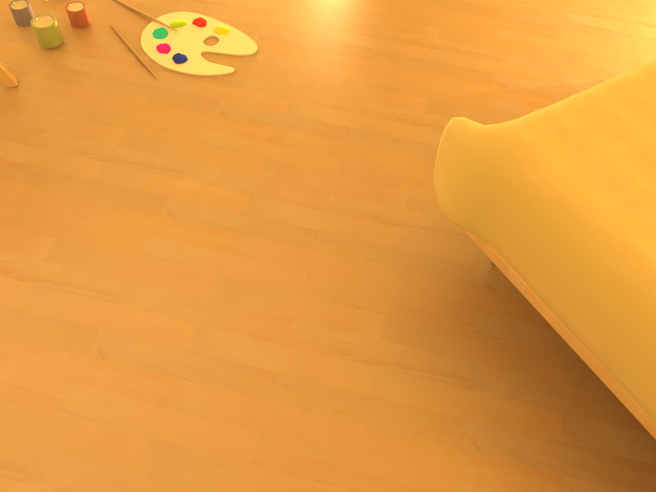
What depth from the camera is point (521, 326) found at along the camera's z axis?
1.31 meters

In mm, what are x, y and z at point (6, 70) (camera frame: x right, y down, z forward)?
(-918, -502, 1623)

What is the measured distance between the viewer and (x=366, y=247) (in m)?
1.41

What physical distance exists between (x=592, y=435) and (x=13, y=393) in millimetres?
1178

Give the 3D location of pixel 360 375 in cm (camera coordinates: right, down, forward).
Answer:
(7, 28, 121)

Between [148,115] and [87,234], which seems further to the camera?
[148,115]

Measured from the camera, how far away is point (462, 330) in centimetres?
129

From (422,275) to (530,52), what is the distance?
1.02m

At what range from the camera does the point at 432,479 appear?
110 centimetres

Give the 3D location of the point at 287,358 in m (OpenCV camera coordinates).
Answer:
(-0.09, 0.24, 1.22)

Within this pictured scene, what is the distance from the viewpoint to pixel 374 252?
1.40 metres

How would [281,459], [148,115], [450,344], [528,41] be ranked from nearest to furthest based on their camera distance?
[281,459]
[450,344]
[148,115]
[528,41]

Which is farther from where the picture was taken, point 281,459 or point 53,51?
point 53,51

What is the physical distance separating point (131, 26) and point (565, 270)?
1.57 metres

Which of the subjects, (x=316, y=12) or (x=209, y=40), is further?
(x=316, y=12)

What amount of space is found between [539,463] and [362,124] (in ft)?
3.29

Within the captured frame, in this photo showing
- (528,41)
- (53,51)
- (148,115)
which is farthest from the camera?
(528,41)

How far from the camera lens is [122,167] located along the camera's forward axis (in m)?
1.50

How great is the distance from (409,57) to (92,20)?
3.43ft

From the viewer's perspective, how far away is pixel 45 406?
44.3 inches

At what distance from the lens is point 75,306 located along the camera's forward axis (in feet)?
4.12

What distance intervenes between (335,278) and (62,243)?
65 centimetres

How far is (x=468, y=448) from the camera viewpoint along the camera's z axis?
114 centimetres
